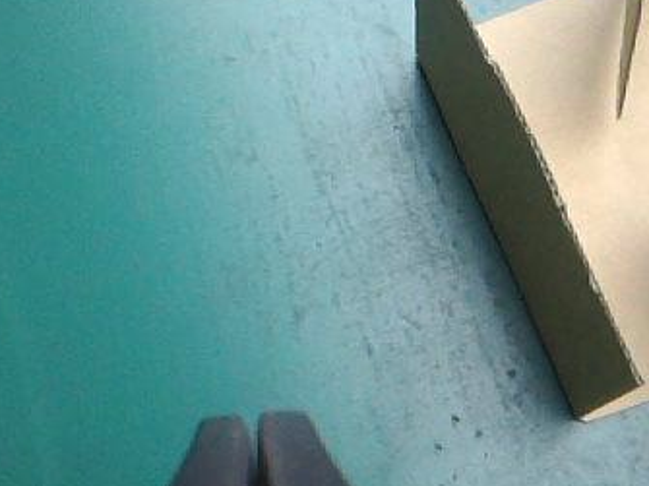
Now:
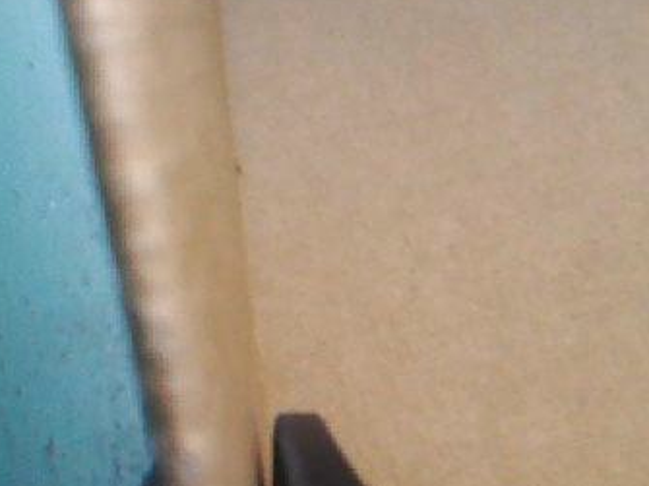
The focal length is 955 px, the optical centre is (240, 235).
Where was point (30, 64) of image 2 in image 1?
out of view
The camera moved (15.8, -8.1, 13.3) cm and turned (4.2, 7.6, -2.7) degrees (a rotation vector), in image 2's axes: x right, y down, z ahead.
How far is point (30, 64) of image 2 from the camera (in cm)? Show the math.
In image 1: out of view, so can't triangulate
Depth by eye ≈ 36.7 cm
